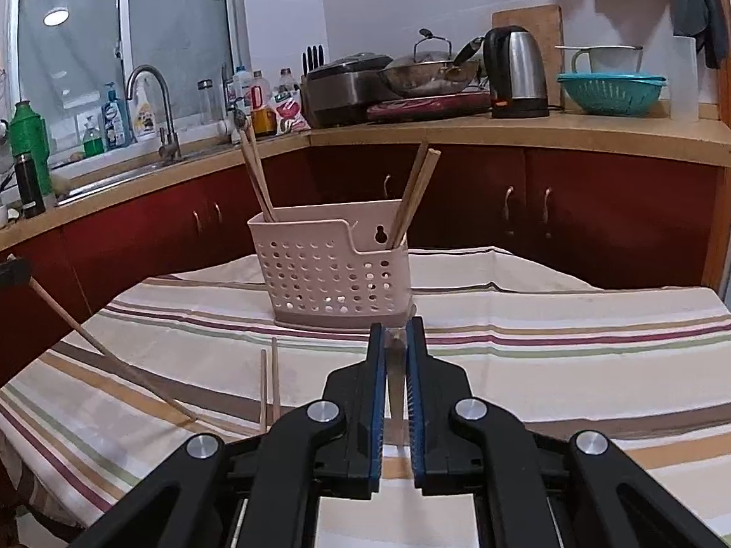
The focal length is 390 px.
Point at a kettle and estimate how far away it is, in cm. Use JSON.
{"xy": [514, 65], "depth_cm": 81.8}
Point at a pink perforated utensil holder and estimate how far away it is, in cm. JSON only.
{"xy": [330, 271], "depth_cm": 44.2}
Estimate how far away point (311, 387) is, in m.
0.38
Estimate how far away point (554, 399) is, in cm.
31.4
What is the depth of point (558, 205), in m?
0.70
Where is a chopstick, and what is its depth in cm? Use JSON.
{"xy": [419, 189], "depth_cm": 36.6}
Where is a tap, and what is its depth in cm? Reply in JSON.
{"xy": [169, 143], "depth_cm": 124.6}
